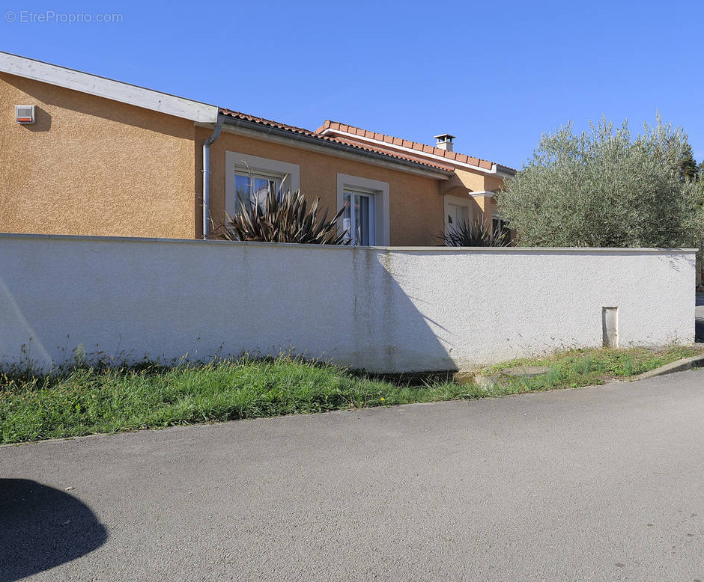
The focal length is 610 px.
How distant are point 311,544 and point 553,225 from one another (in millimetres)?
8971

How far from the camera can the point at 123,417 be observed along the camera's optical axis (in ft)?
18.4

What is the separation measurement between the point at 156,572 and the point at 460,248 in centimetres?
702

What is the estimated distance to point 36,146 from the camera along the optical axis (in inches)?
360

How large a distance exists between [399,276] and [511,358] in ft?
7.22

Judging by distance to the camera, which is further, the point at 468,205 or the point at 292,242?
the point at 468,205

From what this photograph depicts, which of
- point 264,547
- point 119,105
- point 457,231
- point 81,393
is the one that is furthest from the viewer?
point 457,231

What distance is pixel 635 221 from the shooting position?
10.6 m

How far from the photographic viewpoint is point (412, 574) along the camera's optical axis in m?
2.95

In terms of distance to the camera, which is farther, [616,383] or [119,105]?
[119,105]

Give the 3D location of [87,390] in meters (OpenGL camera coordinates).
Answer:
(-2.62, -0.98, -6.09)

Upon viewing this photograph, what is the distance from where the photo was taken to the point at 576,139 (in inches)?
449

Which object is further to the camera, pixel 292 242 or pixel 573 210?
pixel 573 210

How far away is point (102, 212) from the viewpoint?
9.34 metres

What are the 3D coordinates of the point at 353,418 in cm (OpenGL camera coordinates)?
(1, -126, -606)

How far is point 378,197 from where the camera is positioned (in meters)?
13.0

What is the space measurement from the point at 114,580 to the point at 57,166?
782 centimetres

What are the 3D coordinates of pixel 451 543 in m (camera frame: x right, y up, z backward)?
(0.53, -1.34, -3.27)

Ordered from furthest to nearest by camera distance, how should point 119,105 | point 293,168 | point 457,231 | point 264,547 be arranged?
point 457,231
point 293,168
point 119,105
point 264,547

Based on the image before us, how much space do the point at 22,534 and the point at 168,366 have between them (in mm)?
3919

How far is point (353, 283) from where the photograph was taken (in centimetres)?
866

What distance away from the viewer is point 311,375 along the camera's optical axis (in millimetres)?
6901

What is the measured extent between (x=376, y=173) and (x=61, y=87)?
19.8 ft
